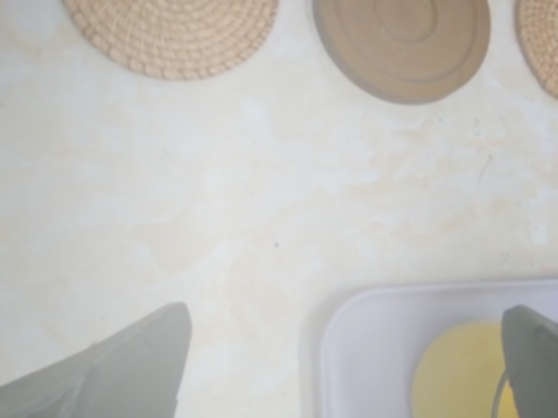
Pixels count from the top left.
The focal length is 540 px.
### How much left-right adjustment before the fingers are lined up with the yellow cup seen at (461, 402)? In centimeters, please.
Right: 5.3 cm.

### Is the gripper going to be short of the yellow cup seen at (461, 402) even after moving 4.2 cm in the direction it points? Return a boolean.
False

